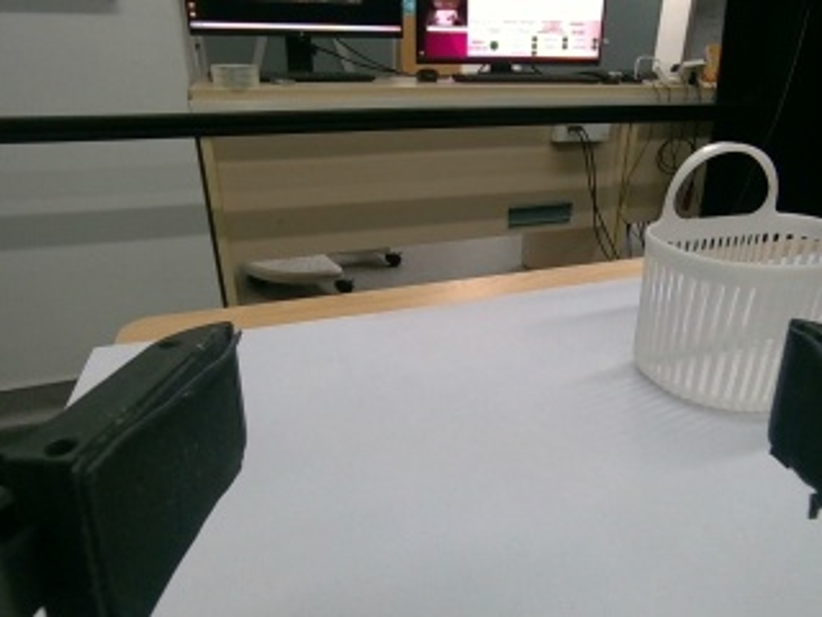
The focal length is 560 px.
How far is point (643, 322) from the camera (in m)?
0.350
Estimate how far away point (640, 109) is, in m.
1.278
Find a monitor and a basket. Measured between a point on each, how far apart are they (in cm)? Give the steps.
Monitor: at (494, 32), depth ~ 169.1 cm
Basket: at (759, 268), depth ~ 28.3 cm
Difference across the image ~ 82.2 cm
Depth difference = 169.1 - 28.3 = 140.8 cm
Distance = sqrt(difference across the image**2 + depth difference**2) = sqrt(82.2**2 + 140.8**2) = 163.0 cm
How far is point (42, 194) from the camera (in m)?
1.194
